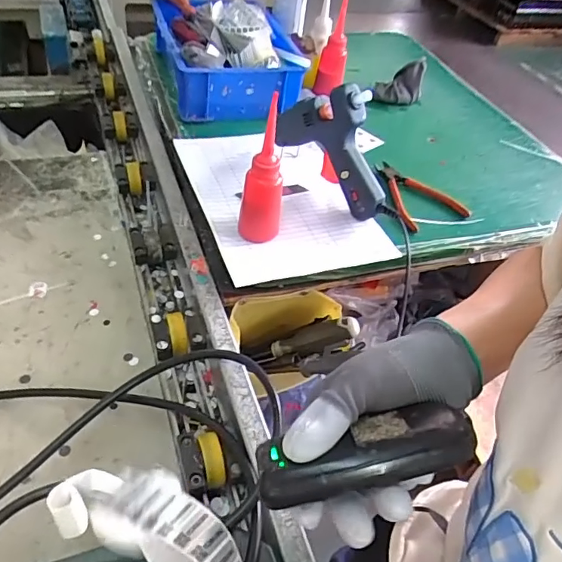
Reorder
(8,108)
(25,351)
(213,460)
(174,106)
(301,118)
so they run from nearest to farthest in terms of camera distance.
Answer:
(213,460) < (25,351) < (301,118) < (174,106) < (8,108)

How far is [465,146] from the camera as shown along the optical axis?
31.94 inches

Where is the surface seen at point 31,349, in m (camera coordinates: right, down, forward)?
(-0.283, 0.077, 0.560)

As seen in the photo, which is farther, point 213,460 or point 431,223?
point 431,223

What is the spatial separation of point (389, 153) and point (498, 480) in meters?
0.593

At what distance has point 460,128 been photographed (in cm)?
86.9

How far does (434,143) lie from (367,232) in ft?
0.912

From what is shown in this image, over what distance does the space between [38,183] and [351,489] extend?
0.713 m

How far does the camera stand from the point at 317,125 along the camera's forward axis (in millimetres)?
623

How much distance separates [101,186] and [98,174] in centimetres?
3.3

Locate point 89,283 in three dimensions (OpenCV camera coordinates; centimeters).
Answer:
(-24.4, 0.3, 63.0)

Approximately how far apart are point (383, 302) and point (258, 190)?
500 millimetres

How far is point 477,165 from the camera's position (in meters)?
0.779

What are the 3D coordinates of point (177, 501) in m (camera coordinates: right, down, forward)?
(-0.060, 0.129, 0.288)

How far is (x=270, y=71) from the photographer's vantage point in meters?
0.739

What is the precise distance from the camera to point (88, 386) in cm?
52.7

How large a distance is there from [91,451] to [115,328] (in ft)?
0.509

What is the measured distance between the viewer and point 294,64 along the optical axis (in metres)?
0.778

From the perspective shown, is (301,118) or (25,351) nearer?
(25,351)

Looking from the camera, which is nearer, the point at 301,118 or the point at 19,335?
the point at 19,335

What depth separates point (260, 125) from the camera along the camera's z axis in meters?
0.791

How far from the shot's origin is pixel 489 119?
2.998 ft

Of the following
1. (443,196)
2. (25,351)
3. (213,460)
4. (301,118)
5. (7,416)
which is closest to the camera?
(213,460)
